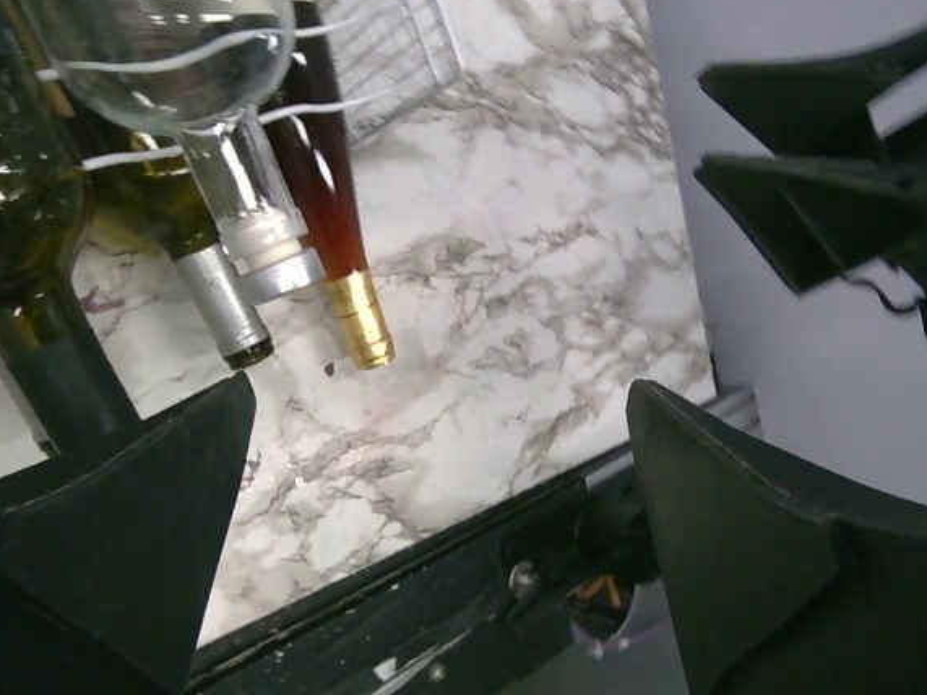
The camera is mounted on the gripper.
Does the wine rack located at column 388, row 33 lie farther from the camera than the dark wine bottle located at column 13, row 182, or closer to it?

farther

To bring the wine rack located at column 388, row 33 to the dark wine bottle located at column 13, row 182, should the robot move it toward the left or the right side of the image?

left

